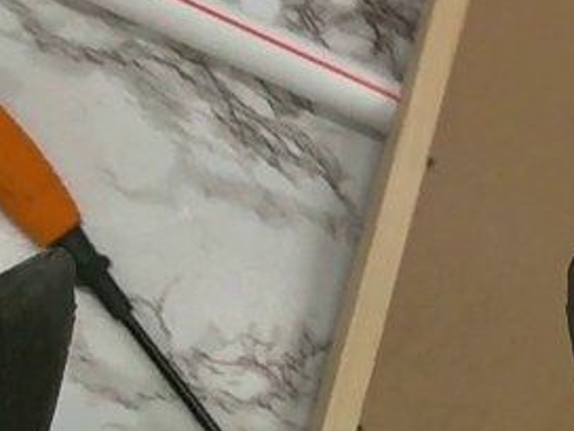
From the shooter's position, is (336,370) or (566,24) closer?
(336,370)

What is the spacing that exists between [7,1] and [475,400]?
0.270 m

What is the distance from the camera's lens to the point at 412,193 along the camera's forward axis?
361 mm

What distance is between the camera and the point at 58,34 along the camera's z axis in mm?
362

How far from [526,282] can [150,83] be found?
19.5cm

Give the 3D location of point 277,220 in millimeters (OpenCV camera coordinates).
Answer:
(-4, 2, 382)

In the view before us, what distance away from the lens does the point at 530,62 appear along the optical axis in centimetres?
38.6

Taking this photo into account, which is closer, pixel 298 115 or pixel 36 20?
pixel 36 20

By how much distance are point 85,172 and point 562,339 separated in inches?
9.13

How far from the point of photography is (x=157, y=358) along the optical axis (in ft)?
1.148

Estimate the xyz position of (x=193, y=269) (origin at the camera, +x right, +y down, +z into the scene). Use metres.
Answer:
(-0.040, 0.023, 0.368)

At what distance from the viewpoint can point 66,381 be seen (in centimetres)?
34.7

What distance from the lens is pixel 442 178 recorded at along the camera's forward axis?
373mm

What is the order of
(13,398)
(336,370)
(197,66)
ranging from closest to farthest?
(13,398) → (336,370) → (197,66)

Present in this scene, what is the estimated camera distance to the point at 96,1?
35.5 cm

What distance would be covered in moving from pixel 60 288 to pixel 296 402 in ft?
0.793

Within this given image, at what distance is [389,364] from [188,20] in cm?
17.3

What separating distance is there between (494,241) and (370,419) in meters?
0.098

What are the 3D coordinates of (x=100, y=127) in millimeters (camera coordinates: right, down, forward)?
(-80, -38, 363)

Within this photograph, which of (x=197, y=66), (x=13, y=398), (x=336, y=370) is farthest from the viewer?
(x=197, y=66)

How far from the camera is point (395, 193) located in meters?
0.359

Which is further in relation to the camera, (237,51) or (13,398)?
(237,51)

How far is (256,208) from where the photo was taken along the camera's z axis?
38.0cm
